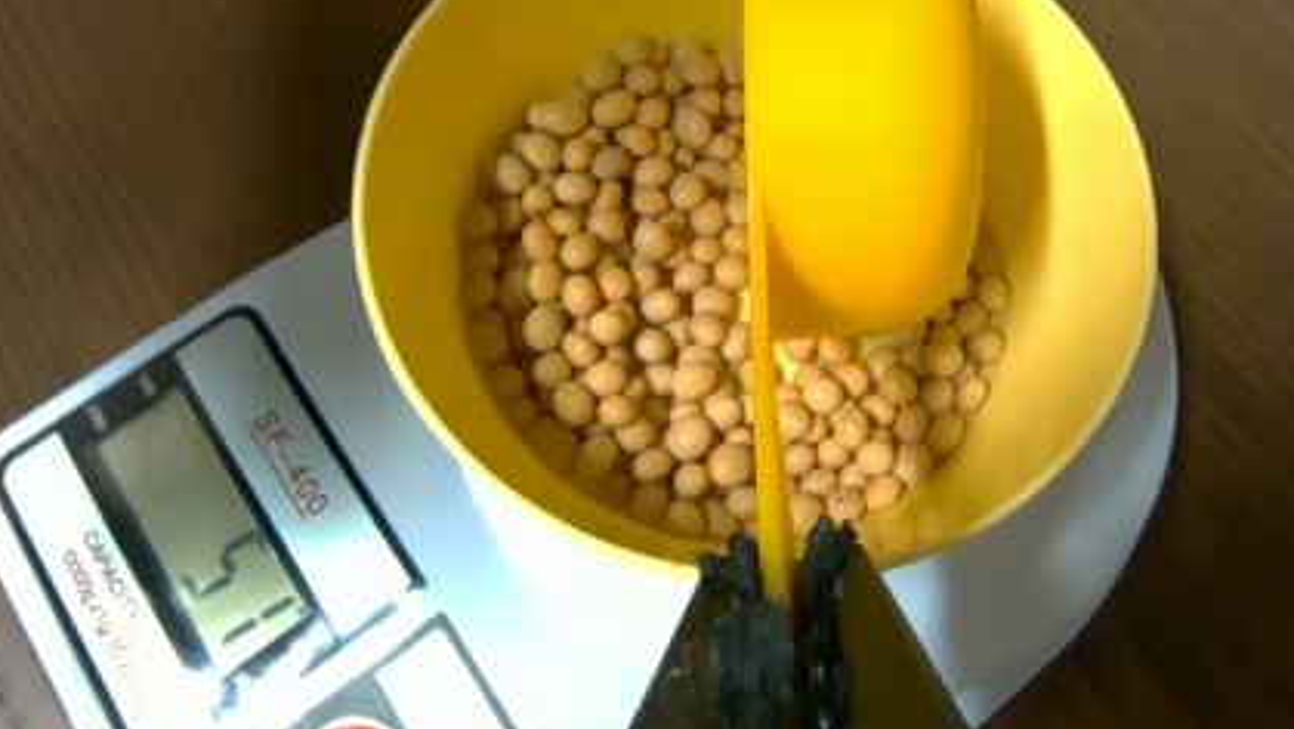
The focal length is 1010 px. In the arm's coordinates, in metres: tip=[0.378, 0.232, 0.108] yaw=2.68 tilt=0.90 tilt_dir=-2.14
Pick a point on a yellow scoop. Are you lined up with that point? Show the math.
Yellow scoop: pixel (860, 97)
Spot straight below the gripper: (757, 646)
Offset right in the picture ≈ 0.012 m
Offset up in the picture ≈ 0.062 m
Picture right, in the arm's axes = (cos(yaw), sin(yaw)) = (cos(2.68), sin(2.68)) = (-0.895, 0.445)
Picture up, in the arm's axes = (-sin(yaw), cos(yaw)) = (-0.445, -0.895)
Move = offset right × picture right + offset up × picture up = 0.012 × (-0.895, 0.445) + 0.062 × (-0.445, -0.895) = (-0.038, -0.050) m
Goal = tip + move = (0.378, 0.232) + (-0.038, -0.050) = (0.340, 0.182) m
Length of the move = √((-0.038)² + (-0.050)²) = 0.063 m
Lined up (within 0.02 m)? 0.063 ≥ 0.02, so no
